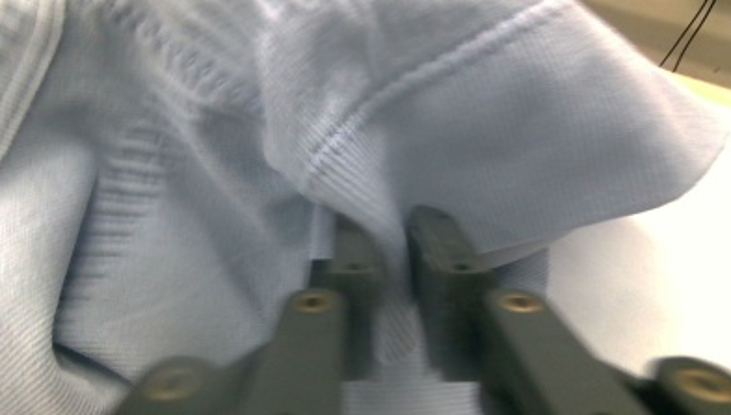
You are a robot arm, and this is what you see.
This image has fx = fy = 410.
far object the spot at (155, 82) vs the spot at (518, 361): The spot at (155, 82)
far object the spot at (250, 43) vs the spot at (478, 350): The spot at (250, 43)
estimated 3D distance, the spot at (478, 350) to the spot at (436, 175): 4.3 cm
